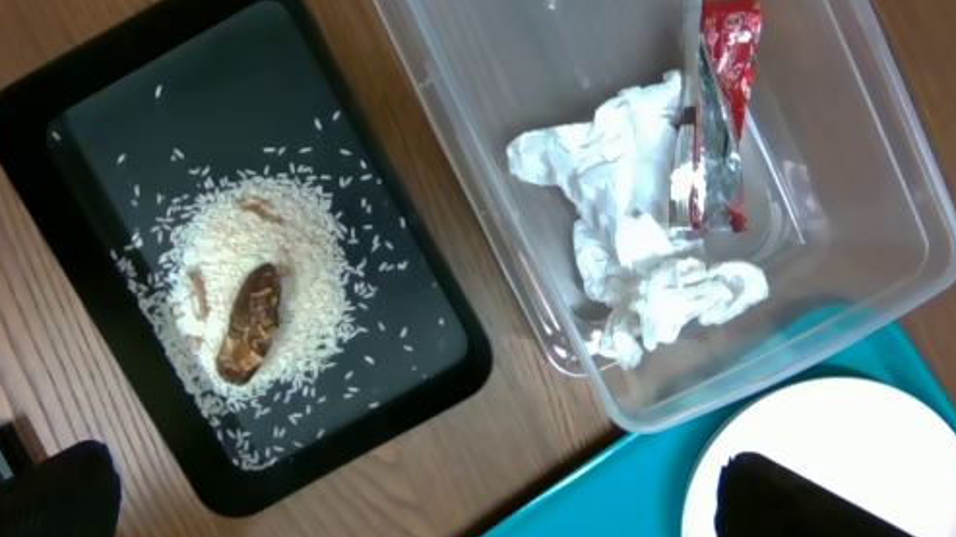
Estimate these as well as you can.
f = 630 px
> If the photo were flipped horizontally, which side would the black tray @ <33, 121> be on, left or right?
right
> Pushing it away from the image centre, which direction does the crumpled napkin @ <633, 235> go: right or left?
right
